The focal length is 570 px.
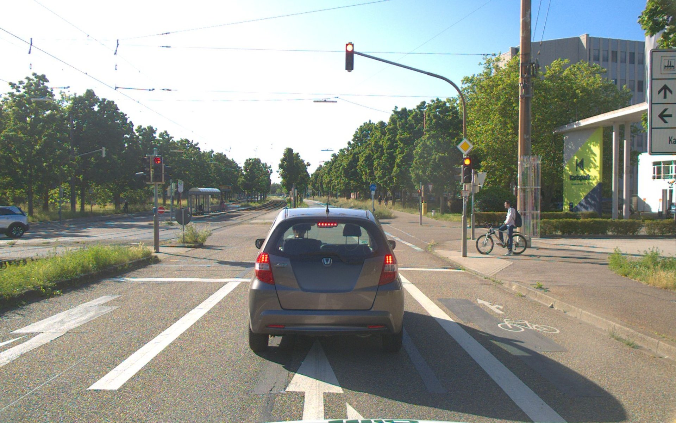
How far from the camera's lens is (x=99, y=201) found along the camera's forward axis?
74.1 metres

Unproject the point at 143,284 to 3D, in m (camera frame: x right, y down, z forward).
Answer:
(-3.95, 1.45, 11.24)

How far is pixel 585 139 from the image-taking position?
5021 centimetres

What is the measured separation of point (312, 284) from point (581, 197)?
50053 mm

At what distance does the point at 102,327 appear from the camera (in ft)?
23.7

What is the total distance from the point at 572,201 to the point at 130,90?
42239mm

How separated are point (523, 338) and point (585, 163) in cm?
4773

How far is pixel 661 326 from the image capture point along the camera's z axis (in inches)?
284

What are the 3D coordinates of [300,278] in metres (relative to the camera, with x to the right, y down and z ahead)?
(-0.44, 0.67, 5.70)

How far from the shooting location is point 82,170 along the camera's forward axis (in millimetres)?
65322

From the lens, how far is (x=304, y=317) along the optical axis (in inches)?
222

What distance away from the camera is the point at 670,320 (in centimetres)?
766

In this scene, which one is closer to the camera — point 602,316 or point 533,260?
point 602,316

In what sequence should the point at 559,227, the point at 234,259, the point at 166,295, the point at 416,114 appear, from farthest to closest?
the point at 416,114, the point at 559,227, the point at 234,259, the point at 166,295

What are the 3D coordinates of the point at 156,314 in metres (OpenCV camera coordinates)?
(-2.68, 1.44, 8.12)

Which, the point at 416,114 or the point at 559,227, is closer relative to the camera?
the point at 559,227

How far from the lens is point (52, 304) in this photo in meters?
8.99

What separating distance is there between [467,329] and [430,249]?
14736 mm

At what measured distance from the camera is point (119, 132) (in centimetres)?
6628

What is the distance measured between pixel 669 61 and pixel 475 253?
10387mm

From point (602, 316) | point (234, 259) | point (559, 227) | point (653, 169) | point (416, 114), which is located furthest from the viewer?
point (653, 169)

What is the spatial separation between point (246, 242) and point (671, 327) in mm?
19361

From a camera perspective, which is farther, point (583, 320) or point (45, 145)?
point (45, 145)
